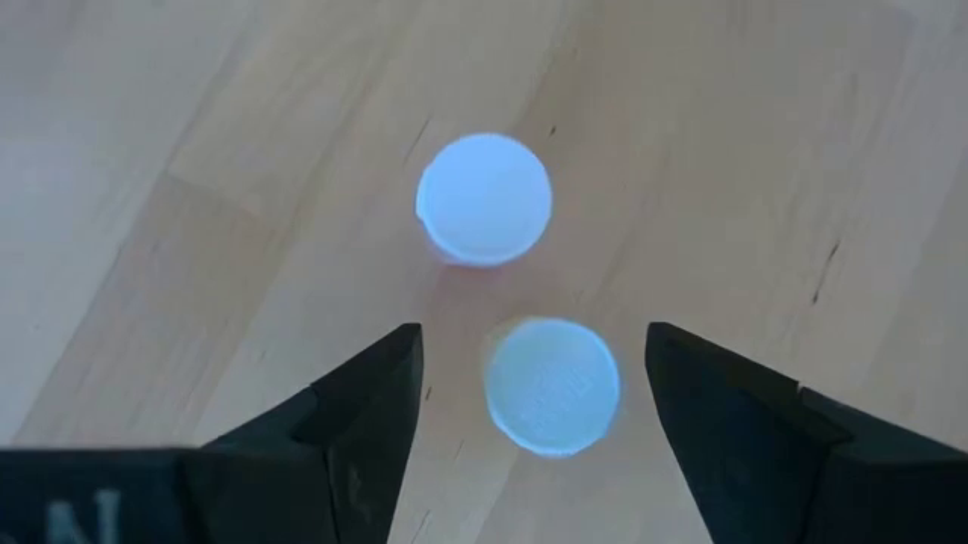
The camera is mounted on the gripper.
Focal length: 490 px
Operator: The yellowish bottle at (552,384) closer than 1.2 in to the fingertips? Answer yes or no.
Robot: yes
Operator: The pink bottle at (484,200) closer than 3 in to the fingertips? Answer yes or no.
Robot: yes
